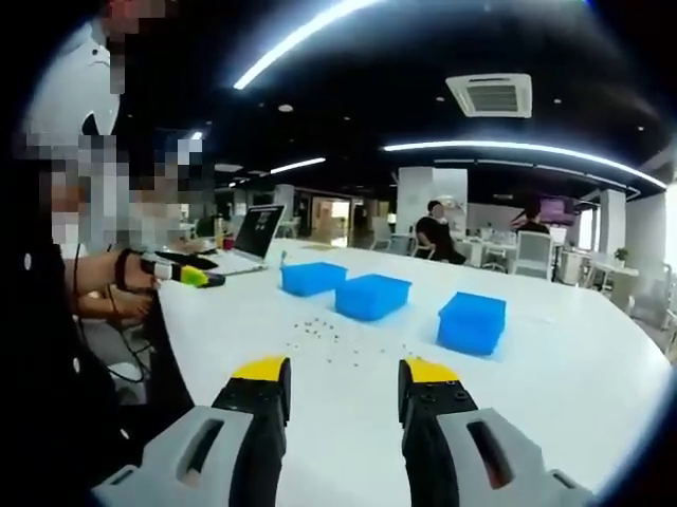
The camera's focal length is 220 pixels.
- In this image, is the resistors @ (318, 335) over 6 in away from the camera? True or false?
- true
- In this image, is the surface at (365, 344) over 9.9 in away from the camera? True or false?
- true
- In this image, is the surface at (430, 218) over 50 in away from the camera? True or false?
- true
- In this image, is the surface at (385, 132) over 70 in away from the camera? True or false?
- true
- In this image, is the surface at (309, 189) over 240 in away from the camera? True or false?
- false
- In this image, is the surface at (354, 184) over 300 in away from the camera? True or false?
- false
